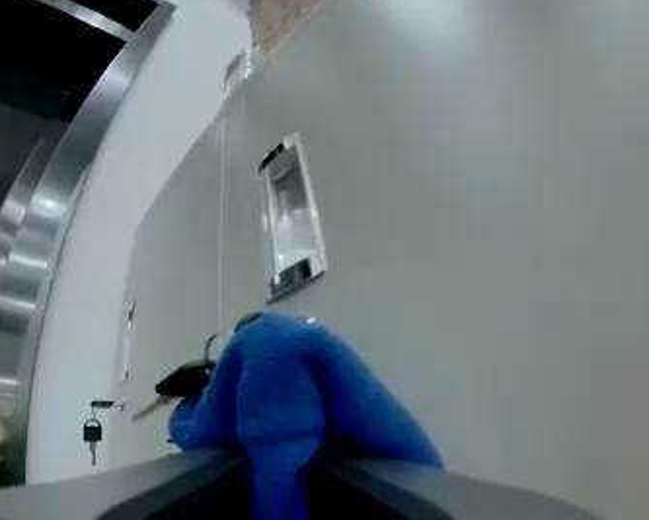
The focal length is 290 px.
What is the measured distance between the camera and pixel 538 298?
0.252 feet

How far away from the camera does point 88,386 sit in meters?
0.305

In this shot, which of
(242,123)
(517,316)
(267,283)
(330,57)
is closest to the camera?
(517,316)

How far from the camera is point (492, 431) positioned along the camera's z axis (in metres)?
0.071

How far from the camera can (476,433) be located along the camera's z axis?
0.073 m

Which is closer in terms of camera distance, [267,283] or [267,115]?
[267,283]

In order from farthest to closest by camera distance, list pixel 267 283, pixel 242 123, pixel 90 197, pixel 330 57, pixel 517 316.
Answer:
pixel 90 197 > pixel 242 123 > pixel 330 57 > pixel 267 283 > pixel 517 316

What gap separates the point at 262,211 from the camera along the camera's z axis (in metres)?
0.184

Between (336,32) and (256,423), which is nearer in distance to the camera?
(256,423)

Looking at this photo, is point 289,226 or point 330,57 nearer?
point 289,226

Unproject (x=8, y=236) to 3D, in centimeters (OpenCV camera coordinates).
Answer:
(-65.6, -7.4, 41.9)

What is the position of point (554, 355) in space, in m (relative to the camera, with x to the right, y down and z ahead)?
(0.063, 0.024, 0.069)

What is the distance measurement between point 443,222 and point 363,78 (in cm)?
11.0

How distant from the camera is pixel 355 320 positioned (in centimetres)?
11.4

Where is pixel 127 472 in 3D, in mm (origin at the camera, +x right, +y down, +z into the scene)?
(-53, 58, 57)

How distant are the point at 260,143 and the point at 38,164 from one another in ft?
2.509

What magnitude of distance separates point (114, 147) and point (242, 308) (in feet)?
1.984

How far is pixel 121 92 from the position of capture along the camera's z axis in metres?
0.602

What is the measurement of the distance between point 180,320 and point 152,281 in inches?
4.51

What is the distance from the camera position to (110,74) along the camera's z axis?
1.956ft

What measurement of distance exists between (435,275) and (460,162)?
45mm

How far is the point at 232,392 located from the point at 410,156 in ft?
0.384

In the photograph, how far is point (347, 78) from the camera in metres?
0.173
